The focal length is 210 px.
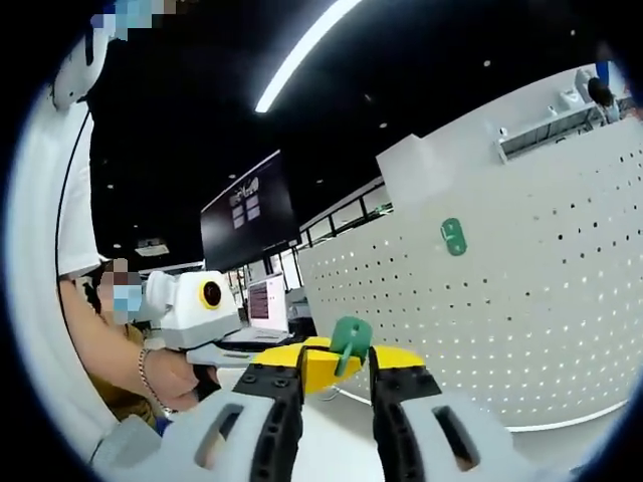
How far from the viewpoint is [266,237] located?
0.708 metres

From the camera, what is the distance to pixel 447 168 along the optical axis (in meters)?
2.331

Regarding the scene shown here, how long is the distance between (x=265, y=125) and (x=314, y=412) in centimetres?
264.4

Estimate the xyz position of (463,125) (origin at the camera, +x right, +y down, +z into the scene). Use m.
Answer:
(1.684, -1.575, 2.028)

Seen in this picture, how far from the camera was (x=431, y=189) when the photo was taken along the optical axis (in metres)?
2.476

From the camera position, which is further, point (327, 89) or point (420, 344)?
point (327, 89)

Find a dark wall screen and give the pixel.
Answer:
(246, 206)

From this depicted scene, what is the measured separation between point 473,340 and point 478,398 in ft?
0.337

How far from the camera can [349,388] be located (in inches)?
16.66

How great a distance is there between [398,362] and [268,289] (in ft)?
2.672

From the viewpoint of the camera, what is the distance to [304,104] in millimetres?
2015

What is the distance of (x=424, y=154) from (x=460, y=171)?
560 millimetres

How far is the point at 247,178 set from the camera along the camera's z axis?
0.768 meters

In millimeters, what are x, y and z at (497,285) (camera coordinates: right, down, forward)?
(187, 44, 185)

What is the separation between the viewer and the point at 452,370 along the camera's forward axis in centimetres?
23.0

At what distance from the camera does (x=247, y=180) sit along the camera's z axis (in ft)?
2.514

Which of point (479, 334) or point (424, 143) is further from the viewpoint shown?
point (424, 143)

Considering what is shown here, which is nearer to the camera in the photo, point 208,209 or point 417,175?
point 208,209
